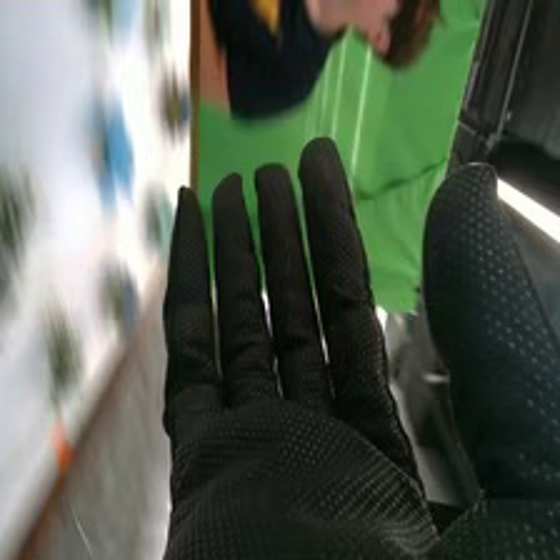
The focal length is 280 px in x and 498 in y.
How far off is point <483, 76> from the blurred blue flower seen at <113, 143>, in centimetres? Approx. 279 cm
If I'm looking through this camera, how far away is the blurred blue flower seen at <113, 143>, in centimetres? Approx. 24 cm
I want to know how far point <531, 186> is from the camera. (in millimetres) Approx. 1925 mm
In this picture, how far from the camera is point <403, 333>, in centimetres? Approx. 302 cm
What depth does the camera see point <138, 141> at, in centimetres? Approx. 28 cm
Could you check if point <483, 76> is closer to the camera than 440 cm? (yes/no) Yes
